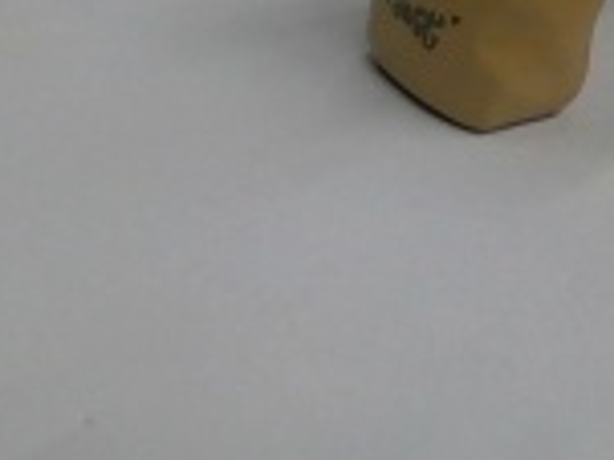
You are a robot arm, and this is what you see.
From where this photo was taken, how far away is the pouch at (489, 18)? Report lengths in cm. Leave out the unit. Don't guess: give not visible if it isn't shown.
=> 28.9
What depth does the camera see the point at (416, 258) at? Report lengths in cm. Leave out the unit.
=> 26.1
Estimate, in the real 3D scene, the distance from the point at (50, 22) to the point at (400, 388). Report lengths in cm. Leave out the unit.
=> 21.5
